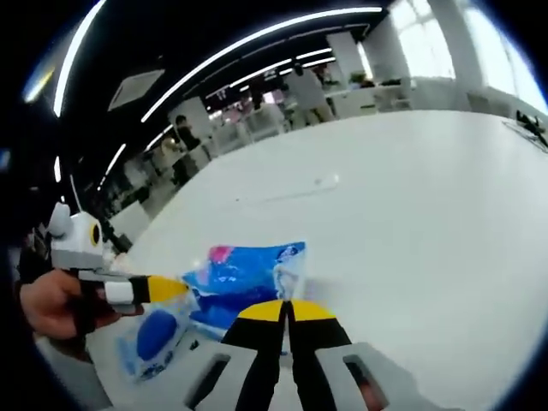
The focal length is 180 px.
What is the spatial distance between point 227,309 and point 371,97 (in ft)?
10.664

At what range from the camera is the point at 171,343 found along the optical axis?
16.8 cm

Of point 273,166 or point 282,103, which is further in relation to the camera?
point 282,103

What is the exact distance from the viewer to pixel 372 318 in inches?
5.31

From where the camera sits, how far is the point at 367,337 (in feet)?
0.402

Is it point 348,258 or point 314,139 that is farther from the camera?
point 314,139

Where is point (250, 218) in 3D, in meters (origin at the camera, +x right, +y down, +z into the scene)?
(-0.060, 0.011, 0.350)

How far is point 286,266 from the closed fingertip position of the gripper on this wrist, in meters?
0.021

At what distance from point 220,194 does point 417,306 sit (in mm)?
522

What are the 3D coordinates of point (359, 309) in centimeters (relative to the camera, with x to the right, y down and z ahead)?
(7.6, 9.5, 14.9)

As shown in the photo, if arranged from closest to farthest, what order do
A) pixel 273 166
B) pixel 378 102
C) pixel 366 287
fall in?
1. pixel 366 287
2. pixel 273 166
3. pixel 378 102

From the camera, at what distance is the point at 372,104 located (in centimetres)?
230.6

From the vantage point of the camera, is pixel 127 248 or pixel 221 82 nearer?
pixel 127 248

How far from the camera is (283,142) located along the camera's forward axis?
2.328 ft

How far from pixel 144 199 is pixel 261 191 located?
484.9 cm

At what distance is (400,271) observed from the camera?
158mm

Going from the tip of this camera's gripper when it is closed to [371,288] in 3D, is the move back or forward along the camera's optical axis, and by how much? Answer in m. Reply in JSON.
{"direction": "forward", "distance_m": 0.033}

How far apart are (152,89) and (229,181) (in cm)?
408.8

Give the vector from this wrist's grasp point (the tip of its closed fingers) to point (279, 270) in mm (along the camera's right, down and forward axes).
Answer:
(-13, -9, 15)

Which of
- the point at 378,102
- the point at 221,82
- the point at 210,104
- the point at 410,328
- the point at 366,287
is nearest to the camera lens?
the point at 410,328

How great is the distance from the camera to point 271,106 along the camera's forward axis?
216.4 cm

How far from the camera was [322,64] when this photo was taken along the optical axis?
357.2 centimetres

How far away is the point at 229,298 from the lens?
147mm

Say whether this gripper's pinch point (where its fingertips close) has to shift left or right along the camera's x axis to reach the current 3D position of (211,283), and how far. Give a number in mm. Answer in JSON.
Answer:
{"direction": "left", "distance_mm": 82}

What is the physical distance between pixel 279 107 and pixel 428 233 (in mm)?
2742

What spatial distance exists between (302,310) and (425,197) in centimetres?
25.9

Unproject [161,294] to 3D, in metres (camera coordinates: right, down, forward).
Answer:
(-0.121, 0.082, 0.140)
